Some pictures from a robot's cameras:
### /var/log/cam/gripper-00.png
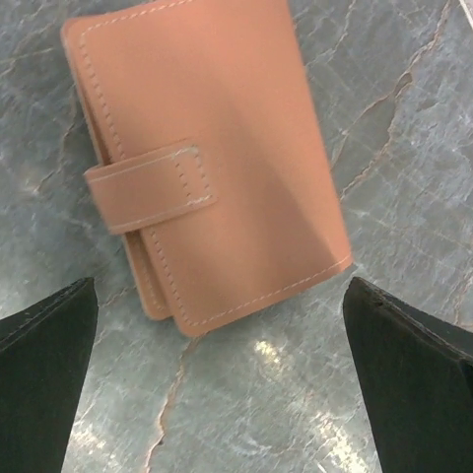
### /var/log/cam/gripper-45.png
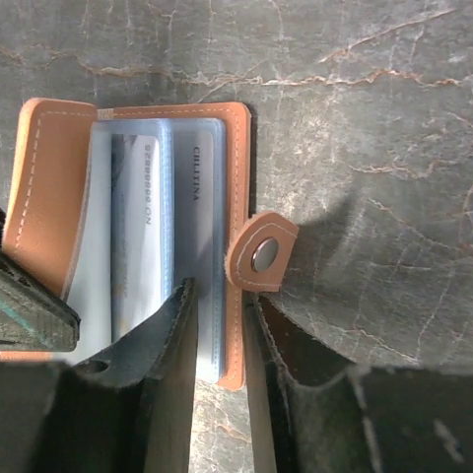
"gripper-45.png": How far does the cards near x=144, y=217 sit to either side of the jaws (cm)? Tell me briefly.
Looks like 2.5 cm to the left.
